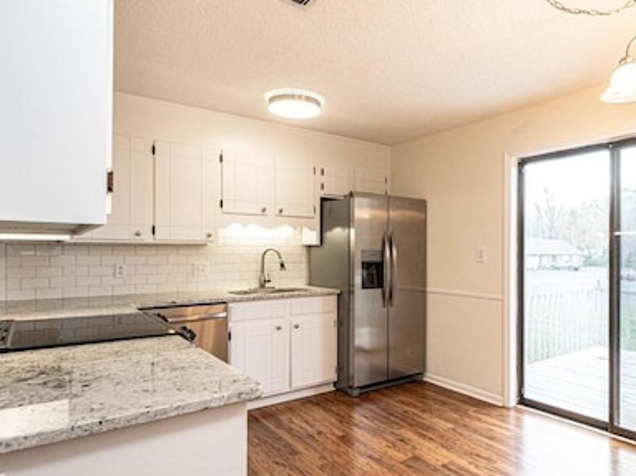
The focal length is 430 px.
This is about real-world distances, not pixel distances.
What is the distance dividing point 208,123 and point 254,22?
5.42 ft

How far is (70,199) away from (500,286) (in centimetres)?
316

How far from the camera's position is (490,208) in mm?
3569

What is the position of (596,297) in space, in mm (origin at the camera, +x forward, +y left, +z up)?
(2896, -2087, -447)

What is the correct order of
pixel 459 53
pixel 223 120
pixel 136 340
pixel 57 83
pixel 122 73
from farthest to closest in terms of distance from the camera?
pixel 223 120 > pixel 122 73 > pixel 459 53 > pixel 136 340 > pixel 57 83

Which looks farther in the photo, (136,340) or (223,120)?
(223,120)

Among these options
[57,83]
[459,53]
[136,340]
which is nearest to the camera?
[57,83]

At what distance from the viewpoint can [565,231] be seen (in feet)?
10.3

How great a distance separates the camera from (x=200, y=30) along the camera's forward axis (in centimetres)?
249

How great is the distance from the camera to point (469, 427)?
9.76ft

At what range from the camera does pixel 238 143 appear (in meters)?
4.00

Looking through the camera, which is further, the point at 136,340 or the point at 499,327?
the point at 499,327

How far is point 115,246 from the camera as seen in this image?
3628mm

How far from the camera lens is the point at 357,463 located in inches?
100

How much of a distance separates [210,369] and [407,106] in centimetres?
273

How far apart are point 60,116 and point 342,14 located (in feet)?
4.88

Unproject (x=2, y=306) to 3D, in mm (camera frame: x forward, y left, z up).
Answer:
(3182, 2036, -462)

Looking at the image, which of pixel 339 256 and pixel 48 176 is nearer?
pixel 48 176

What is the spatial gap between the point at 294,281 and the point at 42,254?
1.97 metres

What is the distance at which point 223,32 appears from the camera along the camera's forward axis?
2.49 metres

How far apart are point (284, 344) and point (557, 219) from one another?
2469 millimetres

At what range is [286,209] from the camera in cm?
409

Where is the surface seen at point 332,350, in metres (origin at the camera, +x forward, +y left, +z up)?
(3.92, -0.17, -1.04)
